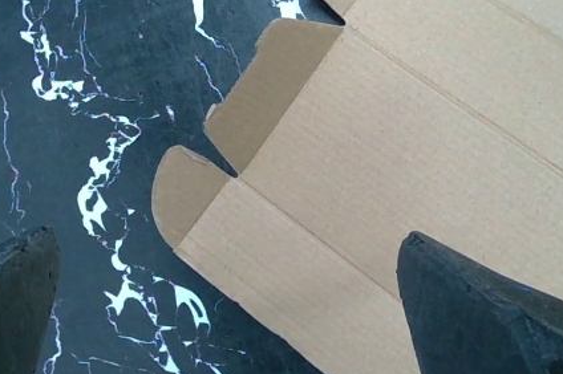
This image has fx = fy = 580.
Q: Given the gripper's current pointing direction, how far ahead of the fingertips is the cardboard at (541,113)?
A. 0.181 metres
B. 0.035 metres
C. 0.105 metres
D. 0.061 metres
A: C
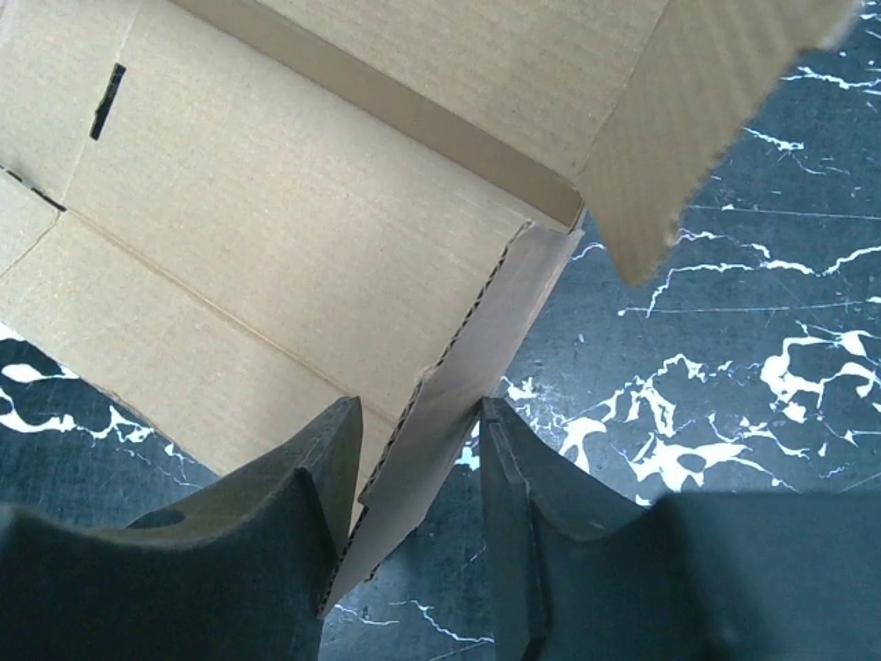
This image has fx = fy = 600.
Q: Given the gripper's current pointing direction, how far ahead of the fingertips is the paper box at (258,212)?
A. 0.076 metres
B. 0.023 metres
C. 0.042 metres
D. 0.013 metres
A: A
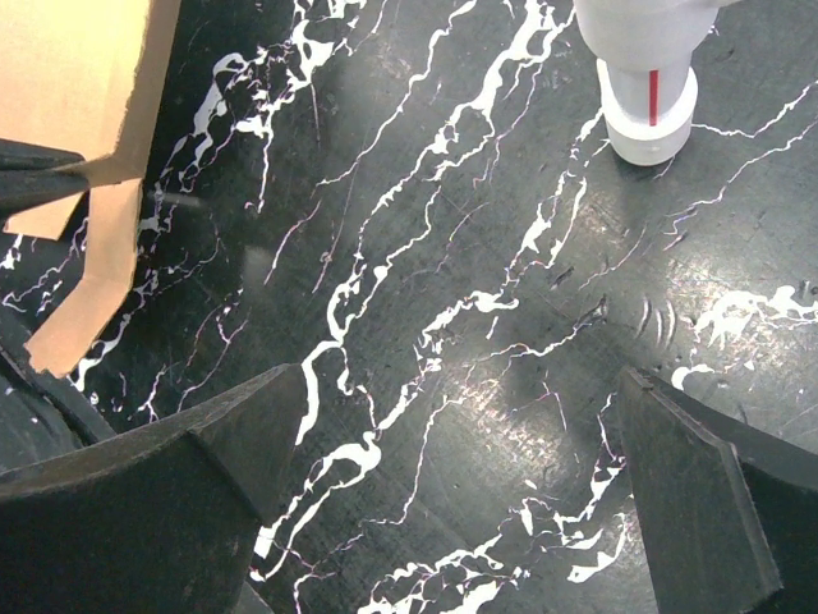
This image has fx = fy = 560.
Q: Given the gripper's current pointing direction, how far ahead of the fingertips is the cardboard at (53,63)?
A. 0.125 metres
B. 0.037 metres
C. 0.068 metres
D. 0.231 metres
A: D
